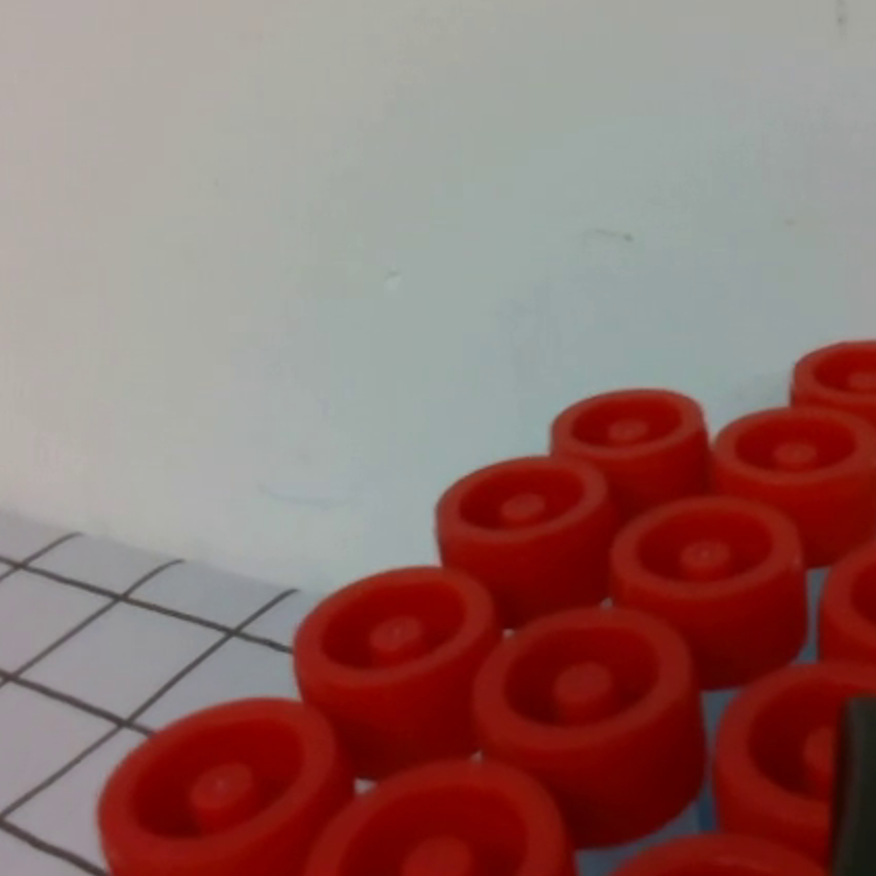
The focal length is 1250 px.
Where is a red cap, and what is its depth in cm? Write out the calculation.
Position in the image: (216, 806)
Edge pixels: (98, 814), (333, 814)
Span in the image = 333 − 98 = 235 px
True span ≈ 2.9 cm
Distance from the camera = focal length × true span / span in the image = 1250 × 2.9 / 235 = 15.4 cm
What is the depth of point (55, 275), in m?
0.41
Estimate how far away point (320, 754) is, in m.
0.17
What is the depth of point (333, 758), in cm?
16.5
